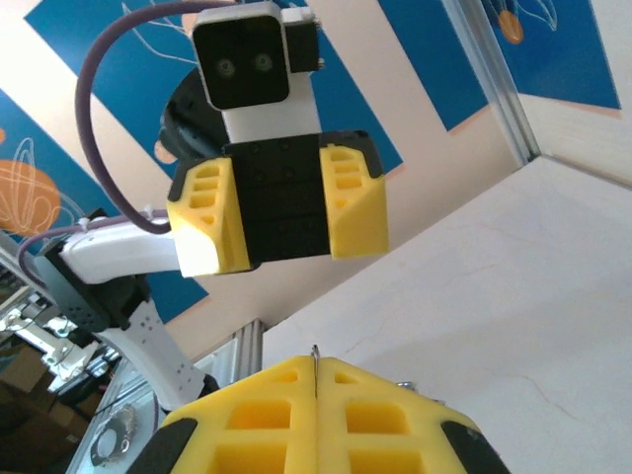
Question: How far back from the lens is pixel 475,316, in centimeters?
Answer: 58 cm.

Question: How far back from the lens is pixel 283,380, in centimeters?
Answer: It's roughly 8 cm from the lens.

Question: Check whether the distance from the camera to pixel 329,68 is below 150 cm. True or false?
Answer: True.

Question: Need depth of pixel 532,126 from the camera. Answer in centimeters.
Answer: The depth is 78 cm.

Question: How far off is pixel 203,215 from whoever took this picture, in centimeters?
Answer: The depth is 15 cm.

Question: Say the depth of pixel 152,356. Answer in centimeters.
Answer: Depth: 54 cm.

Question: What is the distance between the camera and pixel 500,377, in centimeters?
Answer: Close to 48 cm.

Question: What's the straight distance from pixel 283,380 over to pixel 203,215, in centimeters?
Answer: I get 9 cm.

